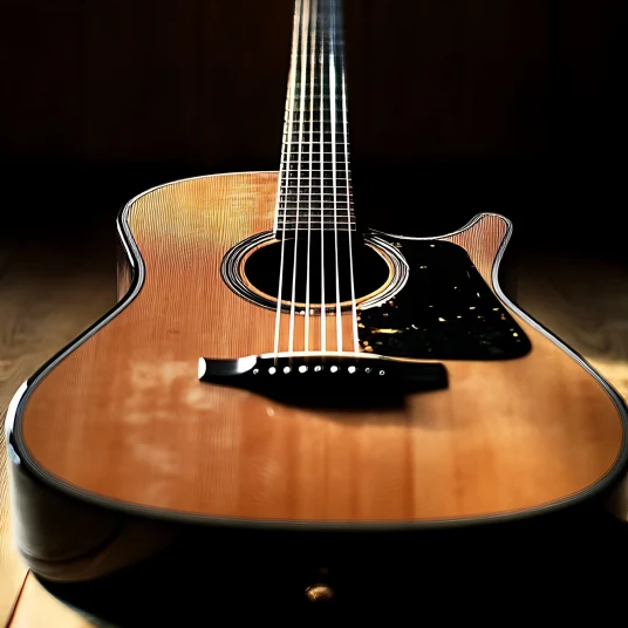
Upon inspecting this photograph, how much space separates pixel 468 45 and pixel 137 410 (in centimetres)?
148

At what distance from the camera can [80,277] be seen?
59.4 inches

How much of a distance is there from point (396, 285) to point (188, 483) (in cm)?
38

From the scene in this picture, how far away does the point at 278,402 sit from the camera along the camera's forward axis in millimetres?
738

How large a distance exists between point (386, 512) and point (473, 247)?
492mm

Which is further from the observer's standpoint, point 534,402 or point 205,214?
point 205,214

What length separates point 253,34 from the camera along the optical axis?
1.99 metres

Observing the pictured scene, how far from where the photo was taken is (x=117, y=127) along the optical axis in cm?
202

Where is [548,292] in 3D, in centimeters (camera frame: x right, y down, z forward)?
(36, -3, 147)

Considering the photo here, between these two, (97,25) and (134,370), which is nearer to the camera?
(134,370)

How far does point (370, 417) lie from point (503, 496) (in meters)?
0.13

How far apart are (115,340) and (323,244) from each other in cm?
28

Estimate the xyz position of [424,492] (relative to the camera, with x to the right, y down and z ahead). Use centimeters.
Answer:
(7, 12, 63)

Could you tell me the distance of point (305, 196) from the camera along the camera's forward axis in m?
1.10

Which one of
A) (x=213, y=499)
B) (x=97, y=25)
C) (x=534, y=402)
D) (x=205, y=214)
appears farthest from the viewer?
(x=97, y=25)

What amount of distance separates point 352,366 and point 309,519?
177 millimetres

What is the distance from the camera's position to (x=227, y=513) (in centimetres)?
61

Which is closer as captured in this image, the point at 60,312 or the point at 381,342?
the point at 381,342

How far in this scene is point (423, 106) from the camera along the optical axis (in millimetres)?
2026

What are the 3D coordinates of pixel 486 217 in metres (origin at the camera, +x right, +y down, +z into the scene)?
(0.20, -0.11, 1.11)

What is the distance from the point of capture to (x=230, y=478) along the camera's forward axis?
2.12 ft

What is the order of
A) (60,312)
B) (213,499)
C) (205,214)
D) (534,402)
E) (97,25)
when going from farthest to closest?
(97,25), (60,312), (205,214), (534,402), (213,499)

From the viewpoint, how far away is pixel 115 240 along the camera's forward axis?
1682 millimetres
